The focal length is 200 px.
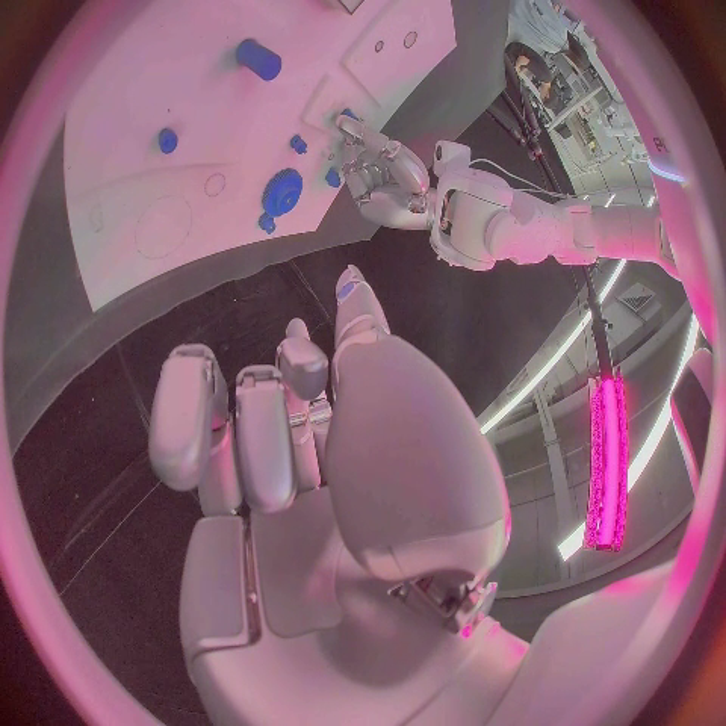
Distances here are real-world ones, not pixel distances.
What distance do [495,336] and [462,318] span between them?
23.1 centimetres

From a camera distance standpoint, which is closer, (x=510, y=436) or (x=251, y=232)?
(x=251, y=232)

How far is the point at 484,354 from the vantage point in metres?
1.038

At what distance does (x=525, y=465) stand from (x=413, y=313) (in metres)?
2.581

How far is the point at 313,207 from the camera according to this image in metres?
0.328

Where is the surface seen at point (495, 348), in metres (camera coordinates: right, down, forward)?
(0.803, -0.065, 1.017)

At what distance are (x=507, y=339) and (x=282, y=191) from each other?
1244 millimetres

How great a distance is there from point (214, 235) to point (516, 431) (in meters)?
3.396

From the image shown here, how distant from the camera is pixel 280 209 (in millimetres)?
236

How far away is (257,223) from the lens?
0.812 feet

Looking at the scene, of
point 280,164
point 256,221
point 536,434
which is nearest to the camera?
point 280,164

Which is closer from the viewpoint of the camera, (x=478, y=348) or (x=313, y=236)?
(x=313, y=236)

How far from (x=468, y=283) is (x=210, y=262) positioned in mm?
1082

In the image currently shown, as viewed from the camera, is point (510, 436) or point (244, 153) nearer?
point (244, 153)

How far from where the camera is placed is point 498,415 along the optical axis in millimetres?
2016

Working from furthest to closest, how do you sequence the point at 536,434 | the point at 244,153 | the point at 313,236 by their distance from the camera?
the point at 536,434 > the point at 313,236 > the point at 244,153

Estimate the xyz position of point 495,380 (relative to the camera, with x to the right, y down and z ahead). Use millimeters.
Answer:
(844, 86, 1068)

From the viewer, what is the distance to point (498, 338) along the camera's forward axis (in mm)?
999

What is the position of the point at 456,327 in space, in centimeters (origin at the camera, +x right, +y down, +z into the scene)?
(54.2, -15.3, 102.4)

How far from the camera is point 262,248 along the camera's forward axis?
308 millimetres

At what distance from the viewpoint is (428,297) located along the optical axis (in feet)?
3.272

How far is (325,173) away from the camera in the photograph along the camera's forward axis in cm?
26.9

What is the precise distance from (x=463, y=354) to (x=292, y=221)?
1.045m
